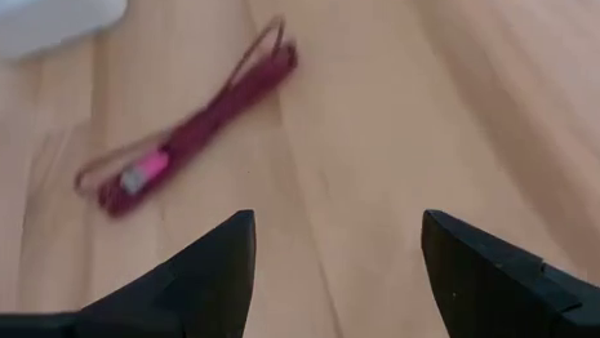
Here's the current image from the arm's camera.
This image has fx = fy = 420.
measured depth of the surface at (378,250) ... 22.2 centimetres
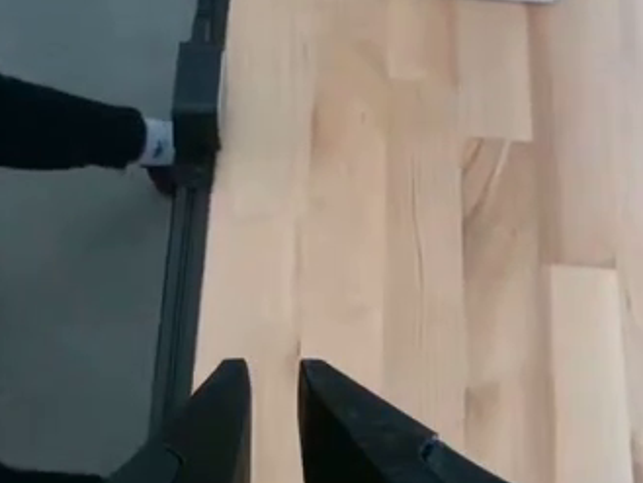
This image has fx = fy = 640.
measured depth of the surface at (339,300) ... 36.0 centimetres
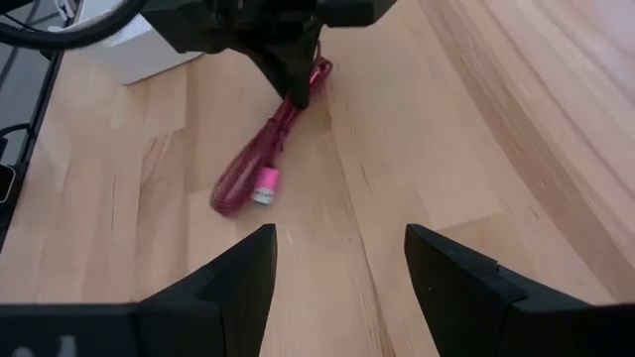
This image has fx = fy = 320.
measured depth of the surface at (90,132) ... 34.9 centimetres
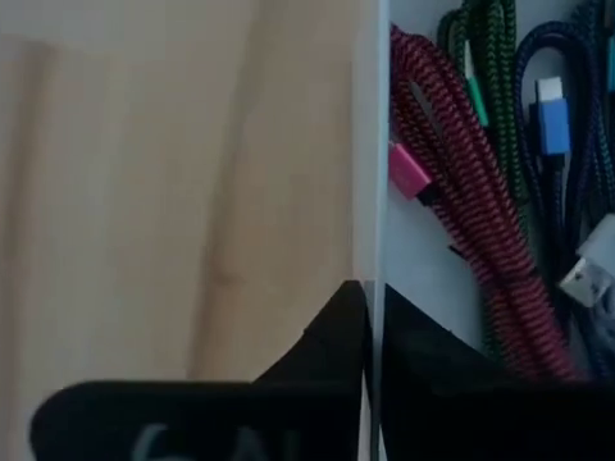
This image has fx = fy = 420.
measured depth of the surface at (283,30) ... 15.9 centimetres
